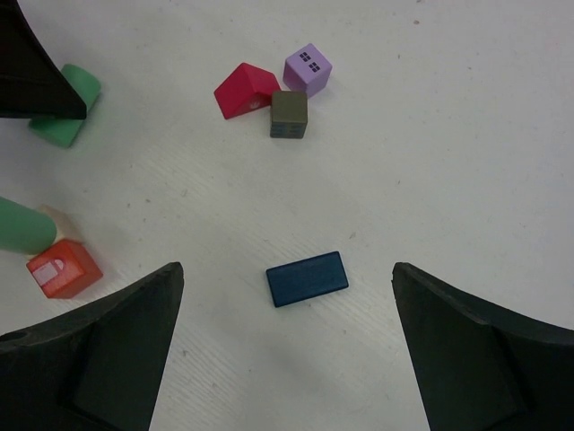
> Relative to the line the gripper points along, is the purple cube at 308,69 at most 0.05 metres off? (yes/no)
Yes.
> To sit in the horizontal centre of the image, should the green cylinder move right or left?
Right.
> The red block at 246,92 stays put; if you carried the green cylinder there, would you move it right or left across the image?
Right.
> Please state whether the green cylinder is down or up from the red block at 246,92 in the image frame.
Down.
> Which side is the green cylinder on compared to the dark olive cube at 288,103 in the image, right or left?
Left.
